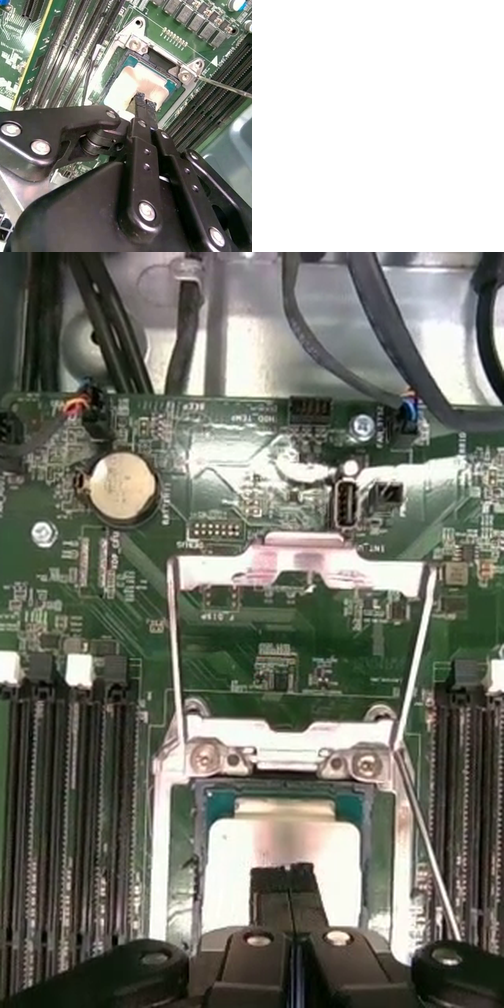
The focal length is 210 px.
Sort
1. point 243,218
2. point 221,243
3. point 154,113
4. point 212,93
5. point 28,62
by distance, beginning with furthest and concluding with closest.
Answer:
point 212,93 > point 154,113 > point 28,62 > point 243,218 > point 221,243

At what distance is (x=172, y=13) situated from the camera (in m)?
0.142

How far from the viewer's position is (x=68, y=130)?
0.087m

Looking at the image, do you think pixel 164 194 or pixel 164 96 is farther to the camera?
pixel 164 96

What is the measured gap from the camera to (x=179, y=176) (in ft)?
0.292

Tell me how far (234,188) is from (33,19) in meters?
0.192

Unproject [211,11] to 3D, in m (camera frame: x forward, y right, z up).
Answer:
(0.142, 0.059, 0.079)

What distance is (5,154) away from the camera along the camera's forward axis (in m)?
0.065

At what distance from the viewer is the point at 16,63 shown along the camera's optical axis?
0.164 meters

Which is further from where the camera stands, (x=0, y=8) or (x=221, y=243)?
(x=0, y=8)

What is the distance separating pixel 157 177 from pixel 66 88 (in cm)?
12.2

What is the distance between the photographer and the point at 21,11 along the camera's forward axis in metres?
0.144

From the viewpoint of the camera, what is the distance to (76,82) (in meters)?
0.170

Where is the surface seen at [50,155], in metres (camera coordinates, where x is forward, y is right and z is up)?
(0.069, -0.025, -0.010)

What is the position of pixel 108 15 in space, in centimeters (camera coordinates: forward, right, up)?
(14.4, -1.2, 7.7)

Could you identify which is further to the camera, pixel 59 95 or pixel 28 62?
pixel 59 95

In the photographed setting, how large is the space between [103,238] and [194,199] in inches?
1.50

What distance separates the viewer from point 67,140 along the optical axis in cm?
9.6

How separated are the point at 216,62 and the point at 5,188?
162 mm

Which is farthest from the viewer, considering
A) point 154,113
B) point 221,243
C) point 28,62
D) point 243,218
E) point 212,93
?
point 212,93

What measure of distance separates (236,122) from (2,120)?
18.6 cm

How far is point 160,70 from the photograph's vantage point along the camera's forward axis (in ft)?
0.534

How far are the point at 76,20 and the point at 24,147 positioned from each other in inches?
4.47
